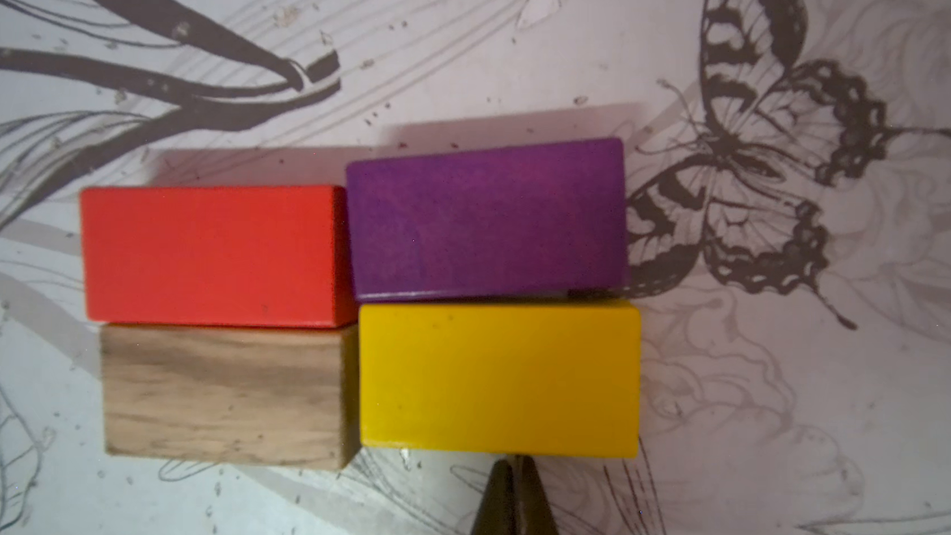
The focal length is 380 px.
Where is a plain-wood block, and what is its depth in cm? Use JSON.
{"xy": [225, 396], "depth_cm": 8.8}
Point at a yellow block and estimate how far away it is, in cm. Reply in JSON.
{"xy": [499, 379], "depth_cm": 8.1}
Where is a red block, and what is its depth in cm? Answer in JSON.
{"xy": [212, 254], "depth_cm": 8.6}
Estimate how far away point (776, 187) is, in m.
0.090
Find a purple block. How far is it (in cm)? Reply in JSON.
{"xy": [487, 219], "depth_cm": 8.1}
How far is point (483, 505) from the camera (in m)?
0.079
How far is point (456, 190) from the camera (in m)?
0.081
